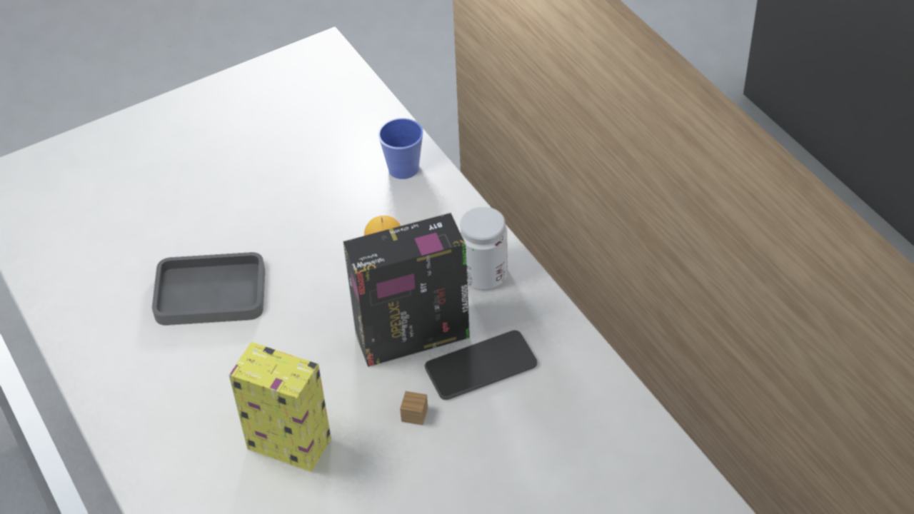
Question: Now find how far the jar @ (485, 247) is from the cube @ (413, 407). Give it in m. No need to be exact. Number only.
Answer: 0.3

